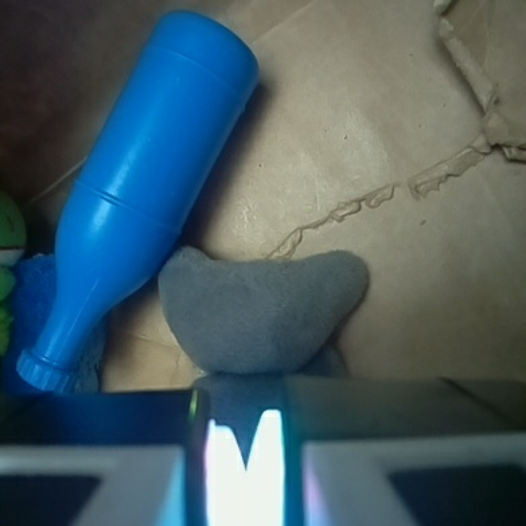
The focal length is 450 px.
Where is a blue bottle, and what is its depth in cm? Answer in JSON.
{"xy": [189, 88], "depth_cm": 11.7}
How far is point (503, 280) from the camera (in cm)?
12.2
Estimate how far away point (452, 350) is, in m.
0.13
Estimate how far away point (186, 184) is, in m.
0.12
